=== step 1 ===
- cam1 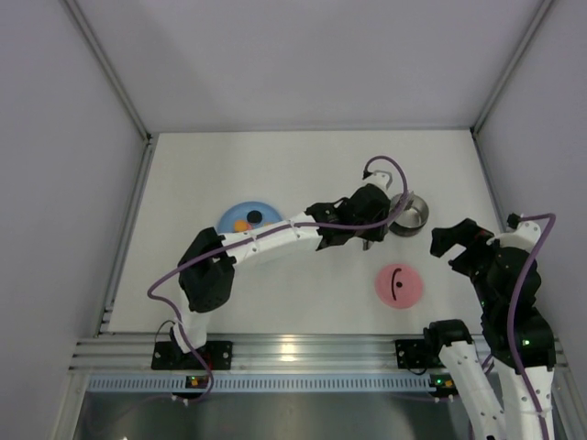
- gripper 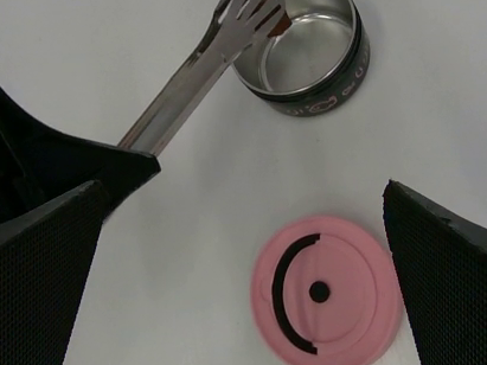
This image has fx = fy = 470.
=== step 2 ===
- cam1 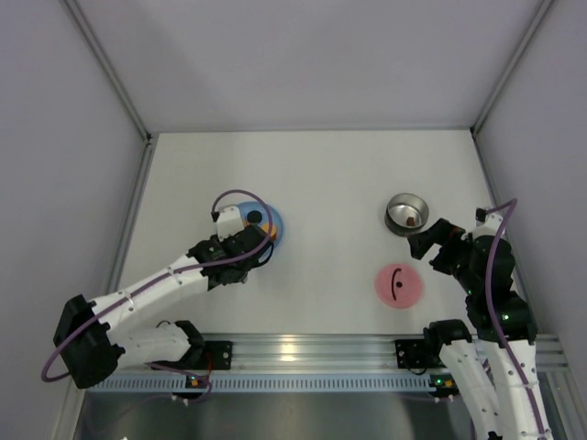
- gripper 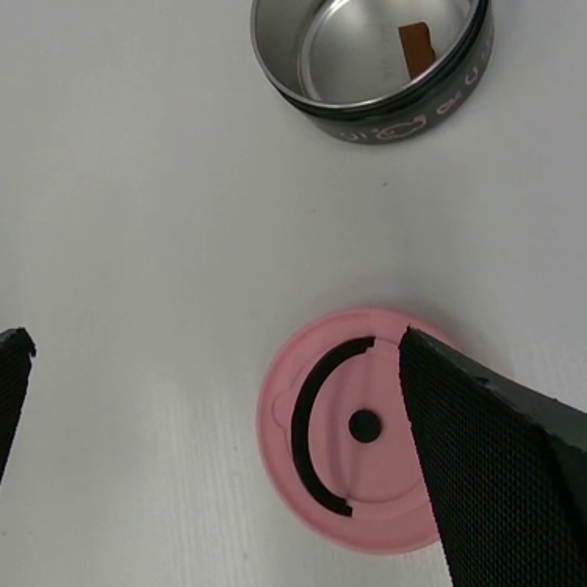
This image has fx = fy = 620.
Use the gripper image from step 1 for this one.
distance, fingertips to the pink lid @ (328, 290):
25.0cm
